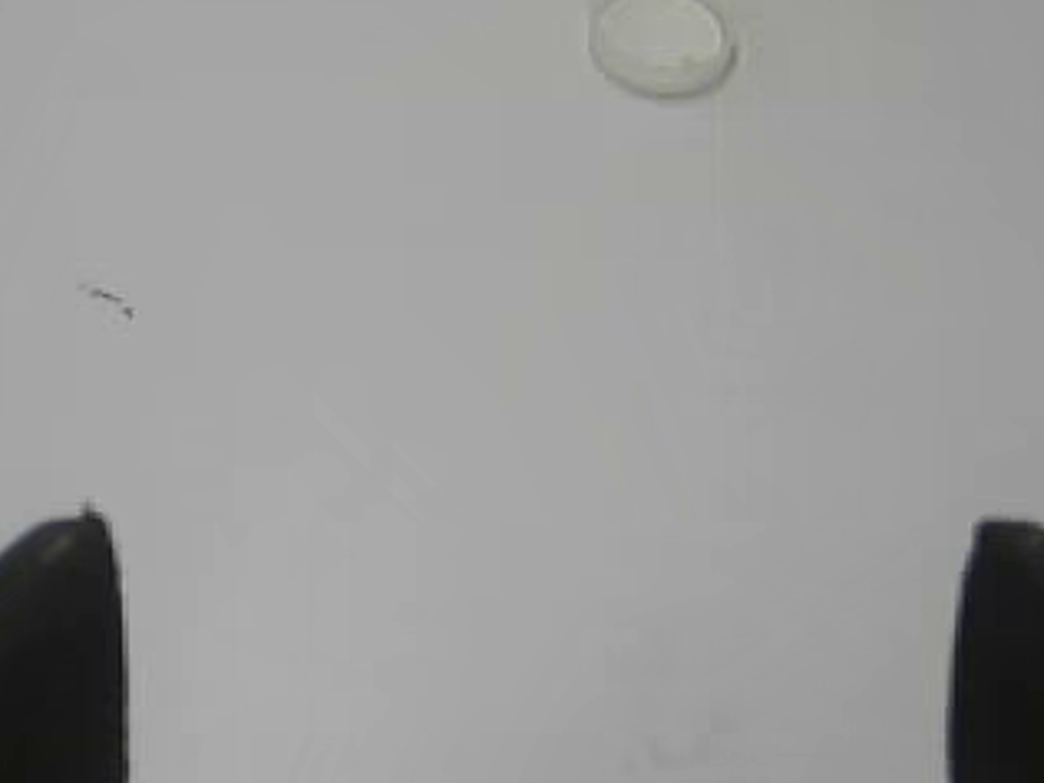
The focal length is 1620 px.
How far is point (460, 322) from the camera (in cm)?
38.3
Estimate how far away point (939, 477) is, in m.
0.36
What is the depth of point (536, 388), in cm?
37.3
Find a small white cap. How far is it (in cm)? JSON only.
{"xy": [655, 34], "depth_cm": 44.0}
